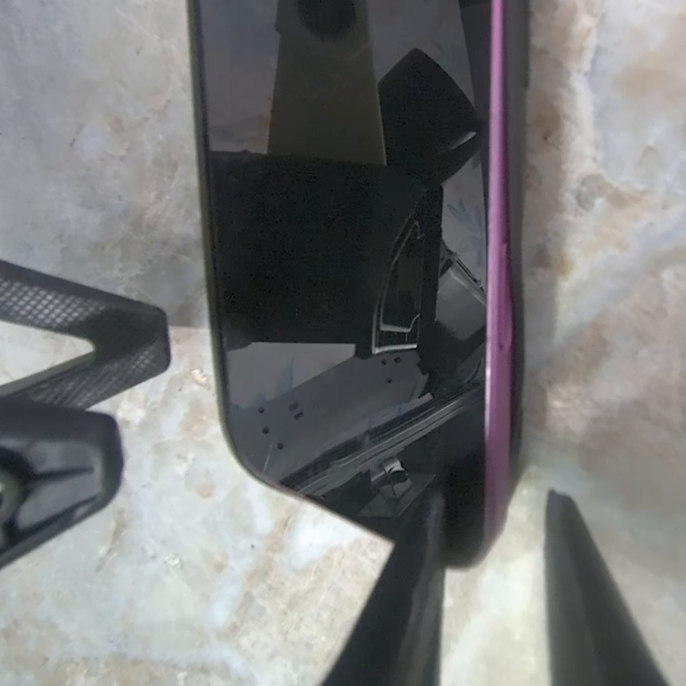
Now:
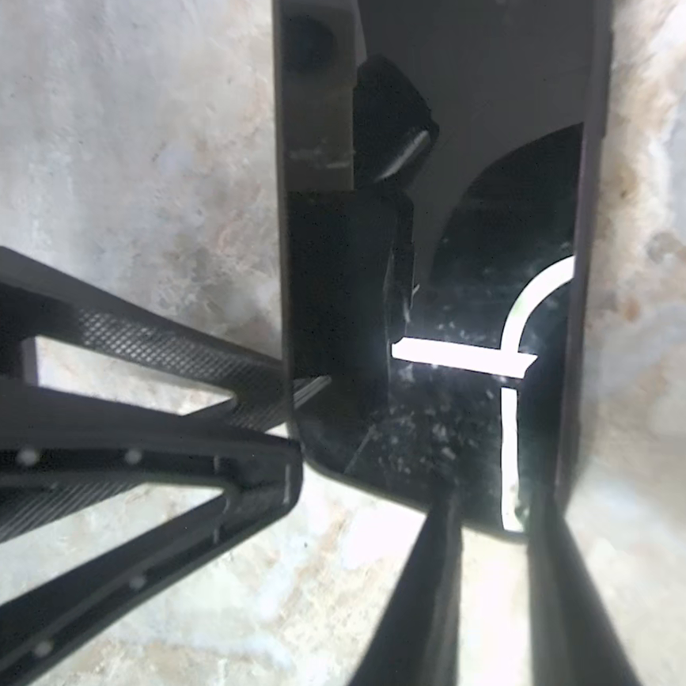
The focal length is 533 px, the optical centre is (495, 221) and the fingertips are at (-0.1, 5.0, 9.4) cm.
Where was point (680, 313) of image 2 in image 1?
[615, 264]
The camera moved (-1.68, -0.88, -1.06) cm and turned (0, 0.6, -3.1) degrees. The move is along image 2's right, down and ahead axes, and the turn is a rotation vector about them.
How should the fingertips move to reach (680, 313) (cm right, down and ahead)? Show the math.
In image 1: (615, 264)
Lens distortion: small
Corrected for the turn = (615, 264) rotated by (0, -0.6, 3.1) degrees = (607, 270)
Disparity in x = 607 − 680 = -73 px
Pixels from centre = 607 − 495 = 112 px
Depth = (focal length × move right − pixels from centre × move ahead) / disparity = (533 × (-1.68) − 112 × (-1.06)) / (-73) = (-895.44 − (-118.72)) / (-73) = -776.72 / (-73) = 10.6 cm
Right of the camera = (x − centre x) × depth / focal length = (680 − 495) × 10.6 / 533 = 3.7 cm
Down from the camera = (y − centre y) × depth / focal length = (313 − 221) × 10.6 / 533 = 1.8 cm
Offset = (right, down, depth) − fingertips = (3.7, 1.8, 10.6) − (-0.1, 5.0, 9.4) = (3.8, -3.2, 1.2) cm
Would closing now pinch that exact spot? no
